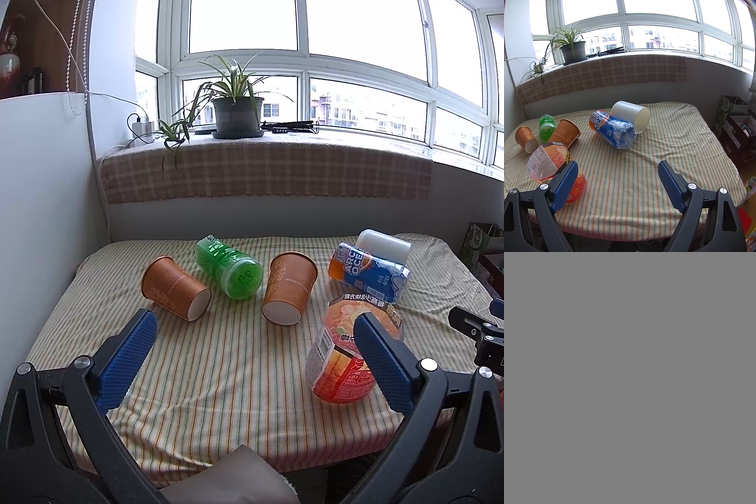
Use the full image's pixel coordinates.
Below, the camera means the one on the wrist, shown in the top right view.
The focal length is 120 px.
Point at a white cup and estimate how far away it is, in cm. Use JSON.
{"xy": [631, 116], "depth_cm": 28.4}
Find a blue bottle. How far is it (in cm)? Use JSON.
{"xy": [613, 131], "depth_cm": 25.3}
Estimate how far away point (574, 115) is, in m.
0.447
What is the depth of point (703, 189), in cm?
16.5
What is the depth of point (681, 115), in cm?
35.2
